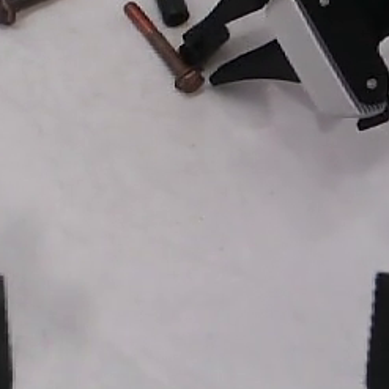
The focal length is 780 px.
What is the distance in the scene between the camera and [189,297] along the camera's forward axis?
1.435 feet

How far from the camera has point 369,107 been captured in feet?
1.266

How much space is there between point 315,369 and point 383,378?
33.7 cm

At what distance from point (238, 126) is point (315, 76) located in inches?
4.46

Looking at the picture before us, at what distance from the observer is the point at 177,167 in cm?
47.0

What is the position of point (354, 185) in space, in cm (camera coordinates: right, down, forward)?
(10.4, -0.6, 50.6)

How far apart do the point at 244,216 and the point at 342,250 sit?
64mm

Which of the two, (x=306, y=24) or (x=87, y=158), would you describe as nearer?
(x=306, y=24)

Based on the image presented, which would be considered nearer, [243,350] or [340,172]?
[243,350]

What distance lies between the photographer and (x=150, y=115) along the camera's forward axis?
0.480 metres

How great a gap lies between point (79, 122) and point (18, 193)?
0.060 metres

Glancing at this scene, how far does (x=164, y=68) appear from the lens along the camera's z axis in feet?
1.637

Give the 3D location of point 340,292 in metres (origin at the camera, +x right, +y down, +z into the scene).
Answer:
(0.086, 0.057, 0.468)

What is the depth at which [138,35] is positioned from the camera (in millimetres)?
503

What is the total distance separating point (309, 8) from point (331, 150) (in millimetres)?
155

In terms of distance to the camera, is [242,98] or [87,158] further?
[242,98]

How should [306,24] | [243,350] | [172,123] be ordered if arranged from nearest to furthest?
[306,24] < [243,350] < [172,123]

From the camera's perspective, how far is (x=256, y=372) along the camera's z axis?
1.414 feet

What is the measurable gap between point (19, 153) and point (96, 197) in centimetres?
5.1

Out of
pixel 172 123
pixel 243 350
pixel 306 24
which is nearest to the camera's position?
pixel 306 24

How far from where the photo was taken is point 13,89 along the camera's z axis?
1.503 ft

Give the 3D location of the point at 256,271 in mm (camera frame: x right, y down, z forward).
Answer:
(36, 44, 457)

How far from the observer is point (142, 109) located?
0.480 meters
